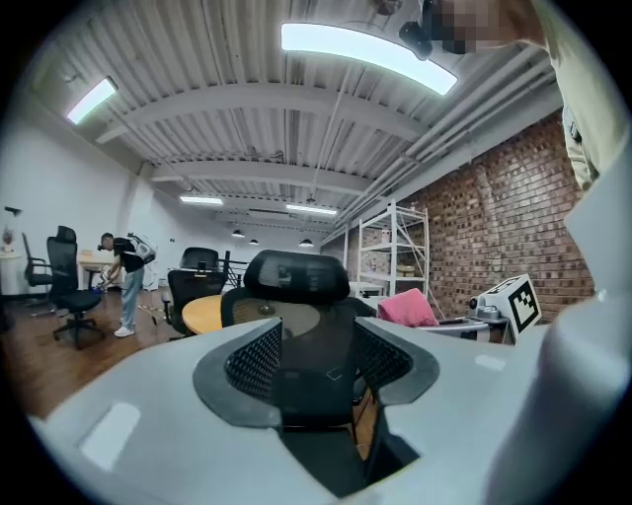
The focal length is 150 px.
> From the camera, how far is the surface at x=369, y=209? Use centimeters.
It's 359.5 centimeters away.
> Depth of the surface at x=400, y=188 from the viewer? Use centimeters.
Its depth is about 245.9 centimeters.
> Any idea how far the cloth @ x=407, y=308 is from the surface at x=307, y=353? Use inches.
I'd say 15.8 inches.
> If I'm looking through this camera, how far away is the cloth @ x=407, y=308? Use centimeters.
18.7 centimeters or so.
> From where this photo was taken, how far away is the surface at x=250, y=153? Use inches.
Approximately 90.9 inches.
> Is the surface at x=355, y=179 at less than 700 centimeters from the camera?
Yep.
